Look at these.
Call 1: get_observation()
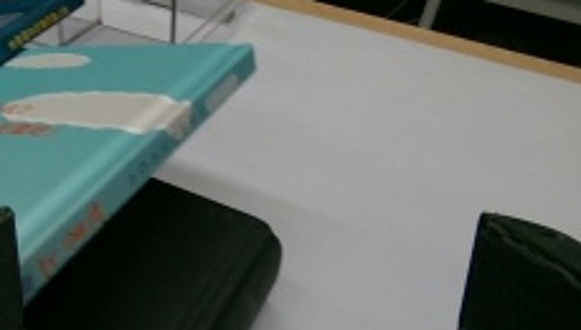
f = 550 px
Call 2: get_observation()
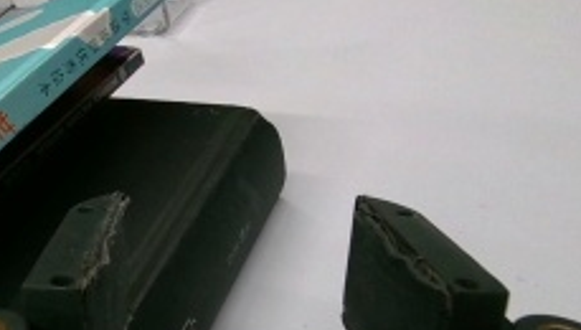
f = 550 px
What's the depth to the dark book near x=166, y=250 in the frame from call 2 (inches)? 5.6
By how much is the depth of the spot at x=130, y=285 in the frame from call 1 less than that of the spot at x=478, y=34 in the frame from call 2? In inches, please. 4.9
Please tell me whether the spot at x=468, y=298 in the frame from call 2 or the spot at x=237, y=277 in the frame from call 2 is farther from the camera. spot at x=237, y=277 in the frame from call 2
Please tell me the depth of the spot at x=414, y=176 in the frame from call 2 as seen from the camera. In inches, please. 8.3
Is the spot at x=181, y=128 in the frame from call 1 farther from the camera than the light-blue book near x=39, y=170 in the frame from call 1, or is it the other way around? spot at x=181, y=128 in the frame from call 1
